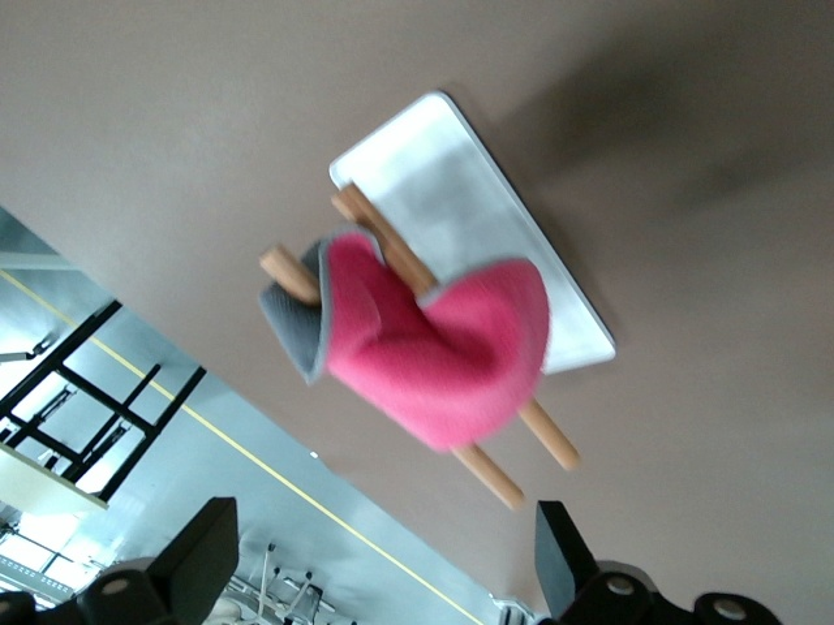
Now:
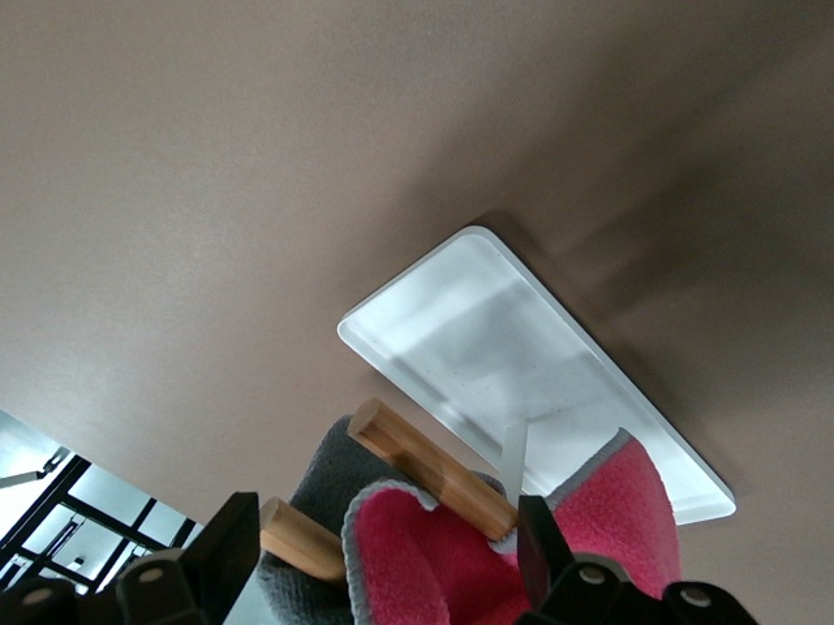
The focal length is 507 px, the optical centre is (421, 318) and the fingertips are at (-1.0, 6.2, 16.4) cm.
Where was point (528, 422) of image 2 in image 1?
[467, 266]
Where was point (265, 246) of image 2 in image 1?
[280, 96]
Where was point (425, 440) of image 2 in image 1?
[380, 215]
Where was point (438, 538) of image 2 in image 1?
[382, 284]
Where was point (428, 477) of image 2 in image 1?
[378, 237]
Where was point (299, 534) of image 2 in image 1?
[291, 266]
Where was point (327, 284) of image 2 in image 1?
[325, 133]
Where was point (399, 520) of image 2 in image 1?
[356, 257]
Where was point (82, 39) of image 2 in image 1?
out of view
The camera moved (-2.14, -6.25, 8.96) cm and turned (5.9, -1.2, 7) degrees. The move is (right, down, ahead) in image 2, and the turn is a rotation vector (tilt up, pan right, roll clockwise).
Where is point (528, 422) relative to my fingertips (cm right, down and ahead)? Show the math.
Match in image 1: (467, 266)
Lens distortion: small
With the camera's turn undone = (467, 266) rotated by (-5.9, 1.2, -7) degrees = (474, 312)
Parallax in y = 312 - 422 = -110 px
Pixels from centre = 312 - 318 = -6 px
Depth = (focal length × move down - pixels from centre × move ahead) / parallax = (507 × (-6.25) - (-6) × 8.96) / (-110) = (-3168.75 - (-53.76)) / (-110) = -3114.99 / (-110) = 28.3 cm
Right of the camera = (x - centre x) × depth / focal length = (528 - 421) × 28.3 / 507 = 6.0 cm
Down from the camera = (y - centre y) × depth / focal length = (422 - 318) × 28.3 / 507 = 5.8 cm
Offset = (right, down, depth) - fingertips = (6.0, 5.8, 28.3) - (-1.0, 6.2, 16.4) = (7.0, -0.4, 11.9) cm
Is that point where the fingertips would close? no
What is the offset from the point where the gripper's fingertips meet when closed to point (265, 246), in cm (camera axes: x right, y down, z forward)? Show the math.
Match in image 1: (280, 96)
Lens distortion: small
With the camera's turn undone = (280, 96) rotated by (-5.9, 1.2, -7) degrees = (275, 174)
Parallax in y = 174 - 246 = -72 px
Pixels from centre = 174 - 318 = -144 px
Depth = (focal length × move down - pixels from centre × move ahead) / parallax = (507 × (-6.25) - (-144) × 8.96) / (-72) = (-3168.75 - (-1290.24)) / (-72) = -1878.51 / (-72) = 26.1 cm
Right of the camera = (x - centre x) × depth / focal length = (265 - 421) × 26.1 / 507 = -8.0 cm
Down from the camera = (y - centre y) × depth / focal length = (246 - 318) × 26.1 / 507 = -3.7 cm
Offset = (right, down, depth) - fingertips = (-8.0, -3.7, 26.1) - (-1.0, 6.2, 16.4) = (-7.0, -9.9, 9.7) cm
Is that point where the fingertips would close? no
